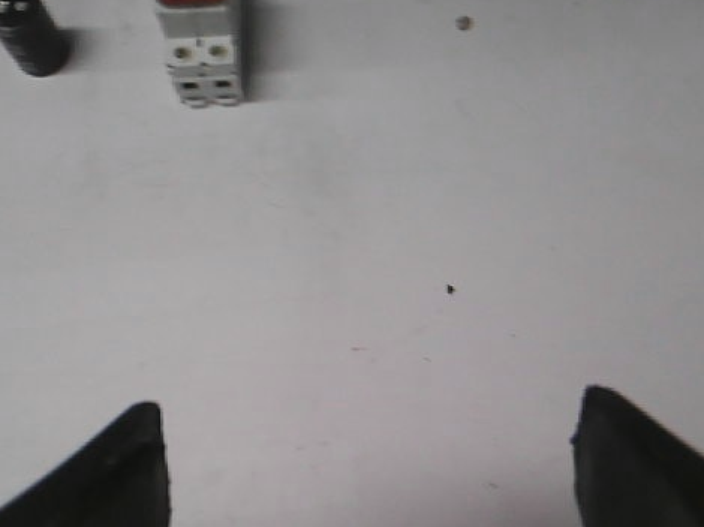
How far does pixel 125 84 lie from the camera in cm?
42.3

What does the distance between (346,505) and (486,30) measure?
0.281 meters

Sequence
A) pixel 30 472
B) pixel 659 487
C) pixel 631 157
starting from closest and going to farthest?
1. pixel 659 487
2. pixel 30 472
3. pixel 631 157

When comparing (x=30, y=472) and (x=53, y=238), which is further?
(x=53, y=238)

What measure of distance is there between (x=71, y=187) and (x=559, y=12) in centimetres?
30.2

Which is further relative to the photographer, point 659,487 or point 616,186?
point 616,186

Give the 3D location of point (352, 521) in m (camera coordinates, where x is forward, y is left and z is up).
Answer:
(0.354, 0.000, -0.123)

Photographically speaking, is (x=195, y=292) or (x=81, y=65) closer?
(x=195, y=292)

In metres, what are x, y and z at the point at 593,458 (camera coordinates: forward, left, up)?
(0.106, -0.035, -0.028)

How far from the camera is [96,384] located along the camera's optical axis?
372 mm

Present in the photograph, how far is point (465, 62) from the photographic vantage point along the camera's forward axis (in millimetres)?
433

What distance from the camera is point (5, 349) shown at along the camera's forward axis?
0.376m

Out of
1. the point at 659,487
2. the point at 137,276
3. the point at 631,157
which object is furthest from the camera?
the point at 631,157

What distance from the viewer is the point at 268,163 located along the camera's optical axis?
410 millimetres

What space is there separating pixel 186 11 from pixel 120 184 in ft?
0.334

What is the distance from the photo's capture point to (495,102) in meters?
0.425

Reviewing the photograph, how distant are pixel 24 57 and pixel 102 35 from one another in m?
0.048

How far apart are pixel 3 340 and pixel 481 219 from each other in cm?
25.5

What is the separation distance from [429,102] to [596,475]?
1.121ft

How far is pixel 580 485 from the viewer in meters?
0.113

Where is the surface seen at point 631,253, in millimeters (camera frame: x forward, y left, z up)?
(398, -151, 5)

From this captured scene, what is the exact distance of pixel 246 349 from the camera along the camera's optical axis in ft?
1.242

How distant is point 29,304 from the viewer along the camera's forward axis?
38.4 cm
